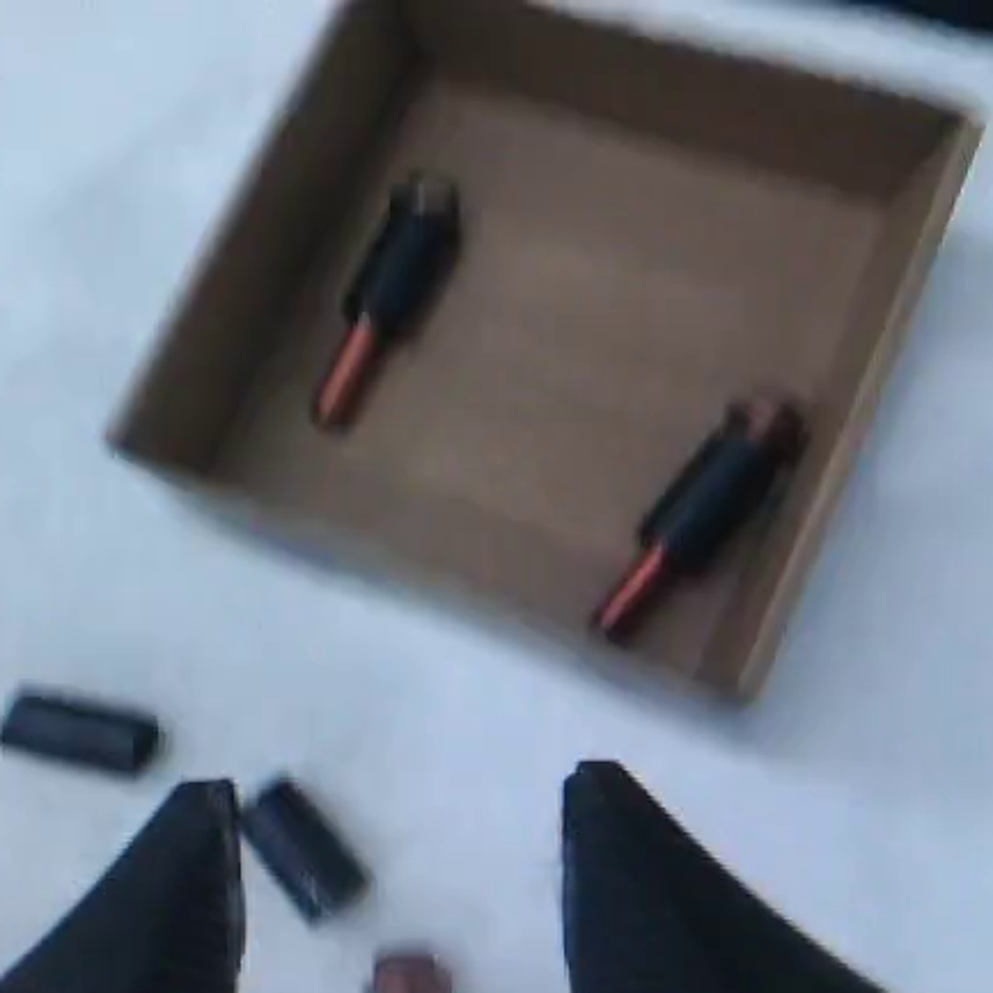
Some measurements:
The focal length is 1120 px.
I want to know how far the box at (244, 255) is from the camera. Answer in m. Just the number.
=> 0.255
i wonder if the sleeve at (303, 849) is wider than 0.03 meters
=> No.
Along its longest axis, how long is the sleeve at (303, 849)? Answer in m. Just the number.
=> 0.029
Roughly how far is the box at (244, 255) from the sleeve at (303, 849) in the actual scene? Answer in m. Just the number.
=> 0.131
